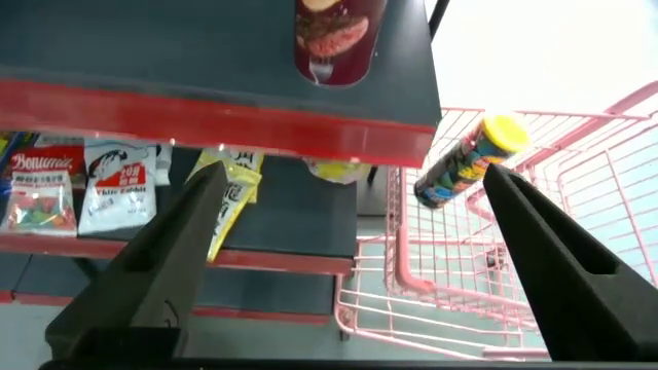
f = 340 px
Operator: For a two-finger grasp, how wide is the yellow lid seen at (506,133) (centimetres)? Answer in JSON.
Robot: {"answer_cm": 6.2}
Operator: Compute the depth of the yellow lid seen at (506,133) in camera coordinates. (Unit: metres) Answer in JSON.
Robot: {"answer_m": 0.440}
